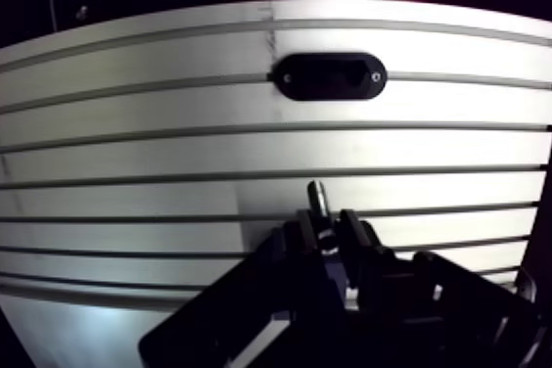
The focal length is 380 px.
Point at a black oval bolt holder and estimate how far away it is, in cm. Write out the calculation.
Location: (328, 75)
Opposite edges: (267, 76), (388, 76)
Span in pixels = 388 − 267 = 121 px
Actual span ≈ 11.3 cm
Distance = focal length × actual span / span in pixels = 380 × 11.3 / 121 = 35.5 cm
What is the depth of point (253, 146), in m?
0.372
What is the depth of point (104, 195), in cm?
40.5
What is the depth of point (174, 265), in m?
0.441
